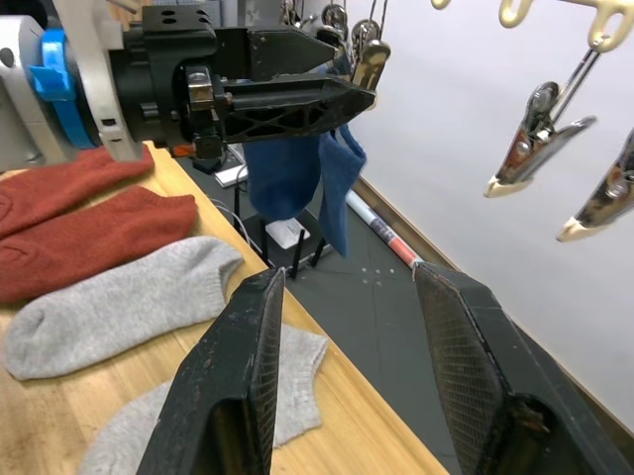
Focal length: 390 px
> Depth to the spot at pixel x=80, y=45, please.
14.2 cm
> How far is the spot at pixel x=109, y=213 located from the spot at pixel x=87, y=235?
3.0 cm
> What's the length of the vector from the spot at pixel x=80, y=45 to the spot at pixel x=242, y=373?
14.4 cm
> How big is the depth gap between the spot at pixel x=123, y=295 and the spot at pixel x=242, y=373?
25.1 cm
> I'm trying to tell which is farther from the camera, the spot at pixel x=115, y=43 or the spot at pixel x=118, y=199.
the spot at pixel x=118, y=199
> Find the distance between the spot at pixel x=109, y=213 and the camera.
36.8 cm
